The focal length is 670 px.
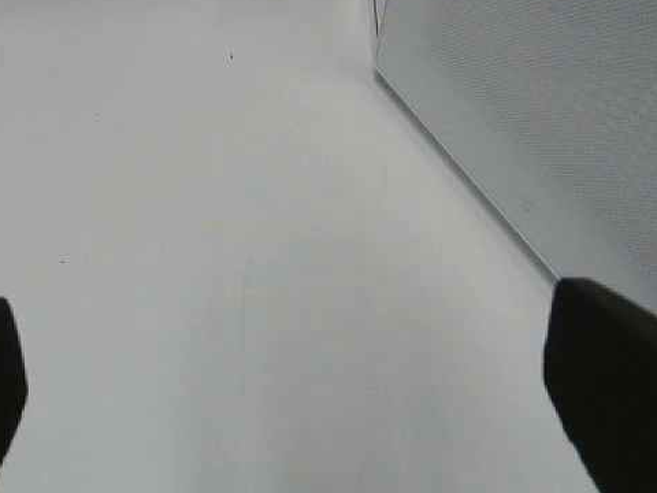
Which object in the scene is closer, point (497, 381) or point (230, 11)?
point (497, 381)

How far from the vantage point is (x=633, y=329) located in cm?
10.2

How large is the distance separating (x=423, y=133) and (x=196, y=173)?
179 mm

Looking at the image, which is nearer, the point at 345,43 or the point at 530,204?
the point at 530,204

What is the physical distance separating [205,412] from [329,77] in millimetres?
301

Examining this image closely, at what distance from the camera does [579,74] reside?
0.364 metres

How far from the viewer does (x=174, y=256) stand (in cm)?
44.1

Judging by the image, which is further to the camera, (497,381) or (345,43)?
(345,43)

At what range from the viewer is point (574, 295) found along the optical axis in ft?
0.380

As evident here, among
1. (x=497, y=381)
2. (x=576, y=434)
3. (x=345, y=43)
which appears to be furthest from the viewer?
(x=345, y=43)

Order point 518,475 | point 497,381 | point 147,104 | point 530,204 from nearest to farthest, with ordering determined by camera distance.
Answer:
point 518,475 → point 497,381 → point 530,204 → point 147,104

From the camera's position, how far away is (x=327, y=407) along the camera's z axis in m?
0.391

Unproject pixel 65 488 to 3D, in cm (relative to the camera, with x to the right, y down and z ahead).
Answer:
(-13.7, 12.5, 35.2)

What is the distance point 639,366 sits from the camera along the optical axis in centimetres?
9.9

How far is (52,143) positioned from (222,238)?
0.156 m

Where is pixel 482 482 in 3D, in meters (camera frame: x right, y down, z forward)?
(0.082, 0.126, 0.376)

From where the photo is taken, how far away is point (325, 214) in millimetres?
473

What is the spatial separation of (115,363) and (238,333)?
2.91 inches

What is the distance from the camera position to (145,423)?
37.5cm

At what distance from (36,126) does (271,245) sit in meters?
0.208

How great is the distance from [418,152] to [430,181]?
0.097ft

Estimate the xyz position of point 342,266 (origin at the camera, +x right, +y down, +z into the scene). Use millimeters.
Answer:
(9, 13, 449)

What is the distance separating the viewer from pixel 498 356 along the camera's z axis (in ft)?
1.382
